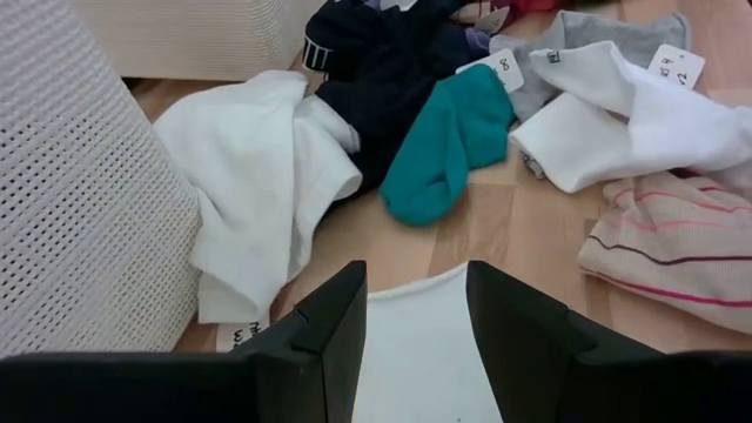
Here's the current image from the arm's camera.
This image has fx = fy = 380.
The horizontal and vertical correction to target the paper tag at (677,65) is 224 millimetres to the right and 65 millimetres up.
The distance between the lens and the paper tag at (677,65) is 297 millimetres.
